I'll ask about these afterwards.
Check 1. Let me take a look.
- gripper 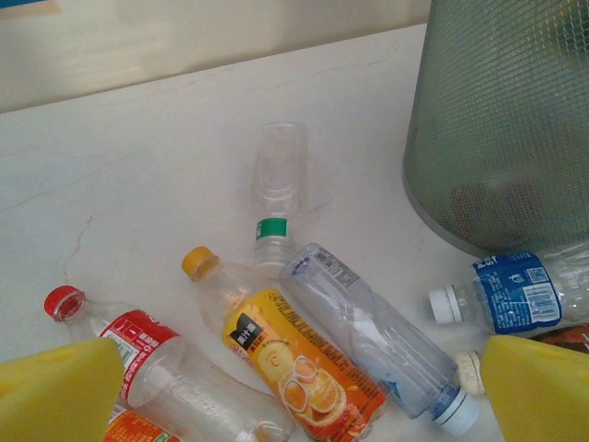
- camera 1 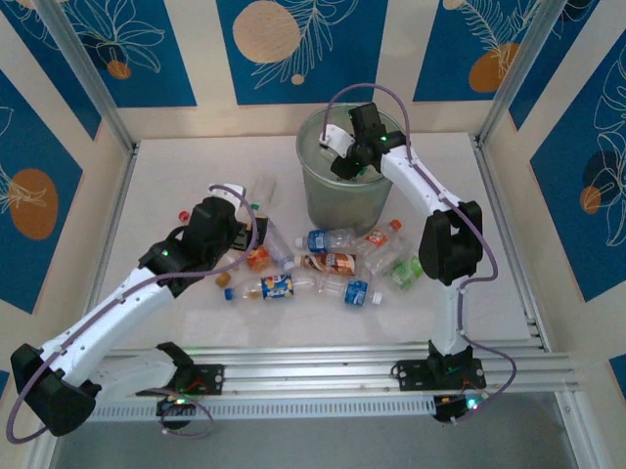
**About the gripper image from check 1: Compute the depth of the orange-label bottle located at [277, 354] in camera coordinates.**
about 0.267 m

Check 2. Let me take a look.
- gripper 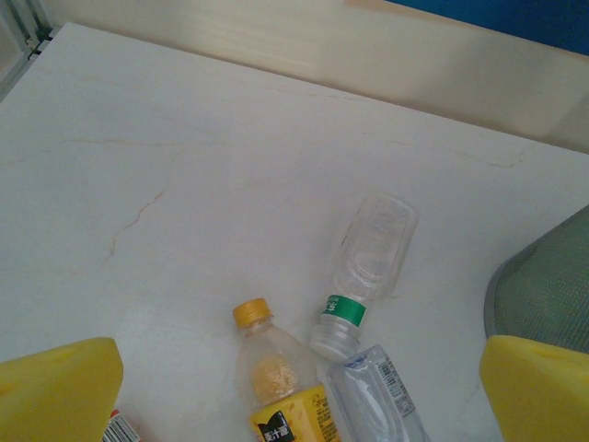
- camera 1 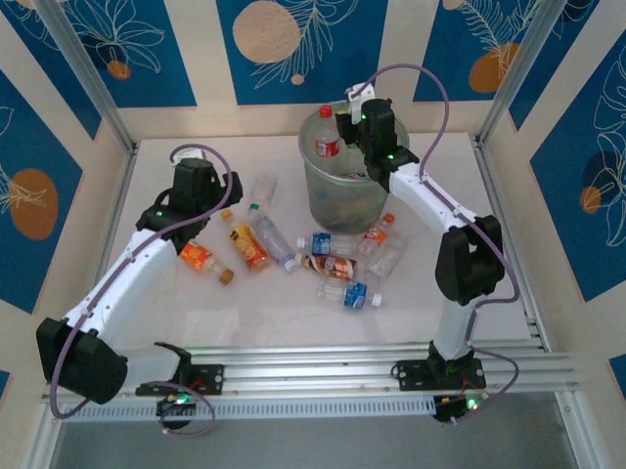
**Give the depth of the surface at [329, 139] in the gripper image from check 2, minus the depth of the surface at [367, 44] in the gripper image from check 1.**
-0.085 m

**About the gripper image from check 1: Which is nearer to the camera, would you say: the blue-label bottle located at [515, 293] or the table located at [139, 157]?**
the blue-label bottle

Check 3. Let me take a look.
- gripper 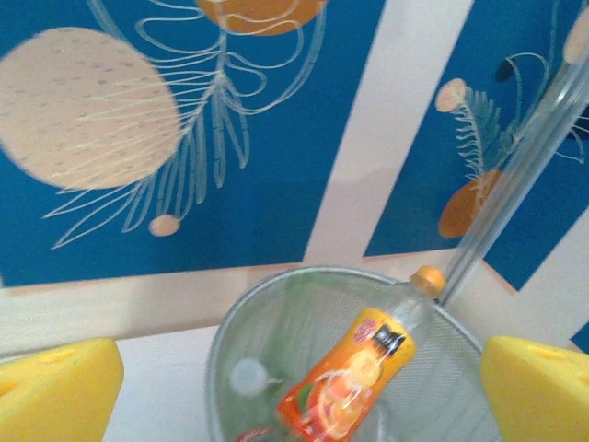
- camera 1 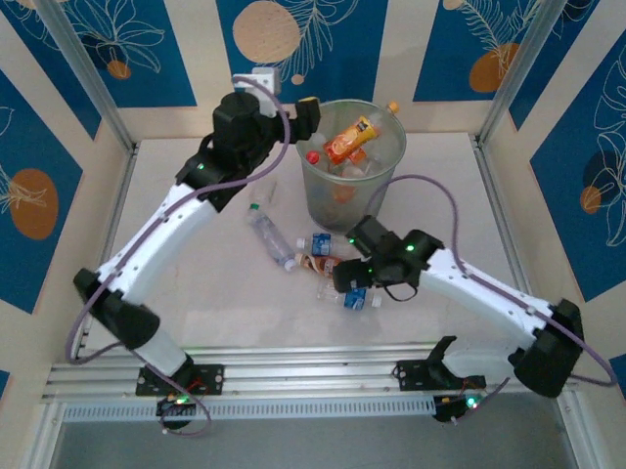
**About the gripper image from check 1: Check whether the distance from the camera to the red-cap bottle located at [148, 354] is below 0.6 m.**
yes

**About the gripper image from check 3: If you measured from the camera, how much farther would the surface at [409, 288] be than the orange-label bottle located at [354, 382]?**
about 0.056 m

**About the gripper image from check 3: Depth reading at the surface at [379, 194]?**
about 0.592 m

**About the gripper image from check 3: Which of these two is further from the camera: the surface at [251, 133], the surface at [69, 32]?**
the surface at [251, 133]

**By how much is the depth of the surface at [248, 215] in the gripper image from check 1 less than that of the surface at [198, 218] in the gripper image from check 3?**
0.090 m

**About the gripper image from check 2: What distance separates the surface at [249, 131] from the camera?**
about 0.440 m

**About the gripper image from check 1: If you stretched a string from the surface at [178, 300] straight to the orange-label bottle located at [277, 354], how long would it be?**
about 0.136 m

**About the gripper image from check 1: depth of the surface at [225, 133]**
about 0.467 m

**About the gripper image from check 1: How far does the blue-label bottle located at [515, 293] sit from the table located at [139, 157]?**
about 0.430 m

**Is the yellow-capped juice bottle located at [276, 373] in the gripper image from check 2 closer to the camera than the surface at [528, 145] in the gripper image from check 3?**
yes

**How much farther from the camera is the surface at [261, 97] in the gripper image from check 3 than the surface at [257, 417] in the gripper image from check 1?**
0.157 m

